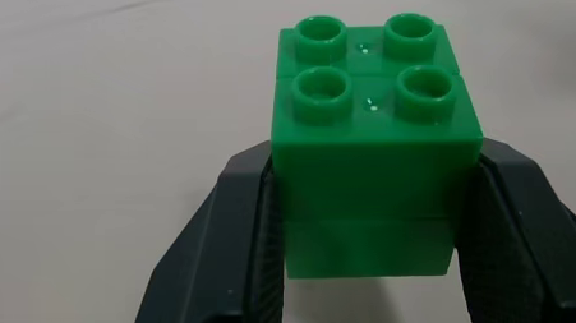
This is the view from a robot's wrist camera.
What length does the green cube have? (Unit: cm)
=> 5.0cm
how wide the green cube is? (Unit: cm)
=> 3.1cm
